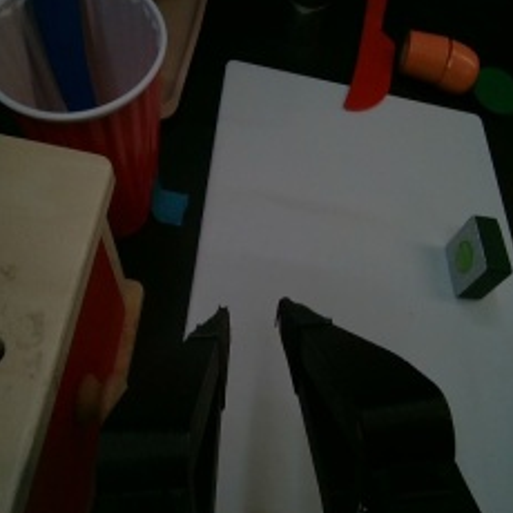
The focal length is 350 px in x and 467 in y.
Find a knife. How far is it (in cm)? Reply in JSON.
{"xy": [375, 47], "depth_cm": 36.0}
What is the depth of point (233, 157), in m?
0.288
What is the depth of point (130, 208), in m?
0.232
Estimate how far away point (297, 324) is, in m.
0.117
